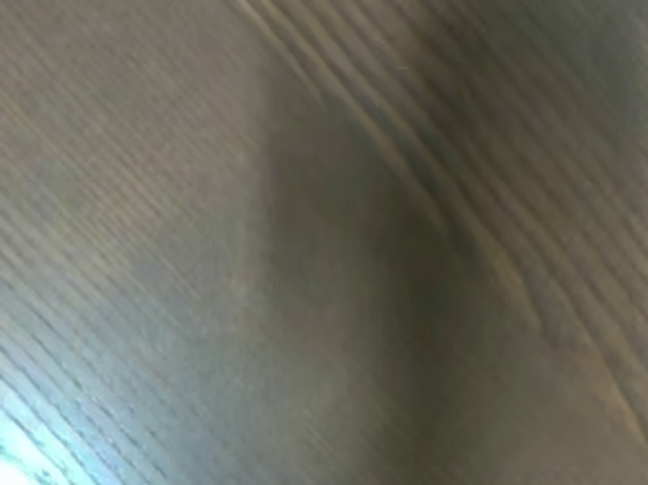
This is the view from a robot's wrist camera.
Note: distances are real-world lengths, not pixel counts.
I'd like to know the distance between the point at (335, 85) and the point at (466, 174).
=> It comes to 6.9 centimetres.
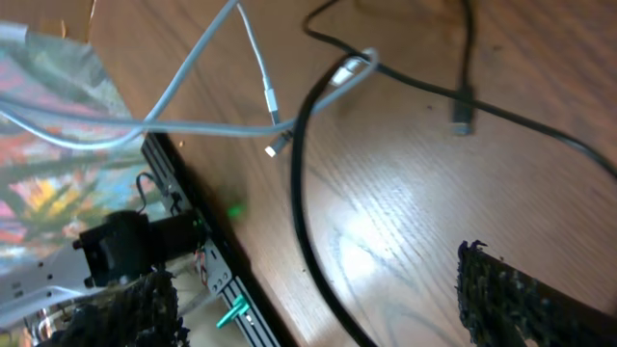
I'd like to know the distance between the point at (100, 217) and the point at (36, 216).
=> It comes to 22.8 centimetres.
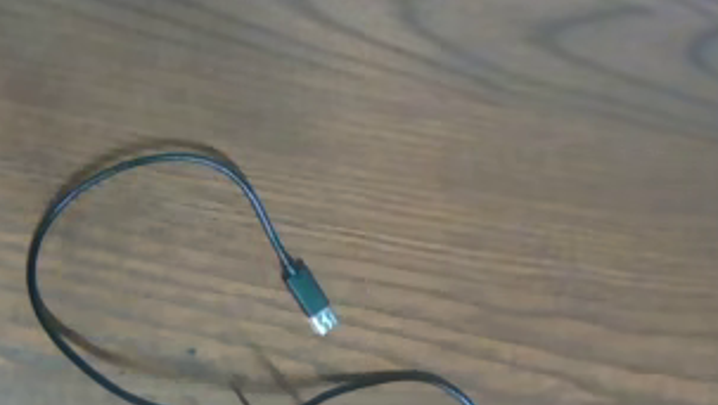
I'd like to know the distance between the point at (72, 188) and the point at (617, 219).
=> It comes to 36.5 centimetres.
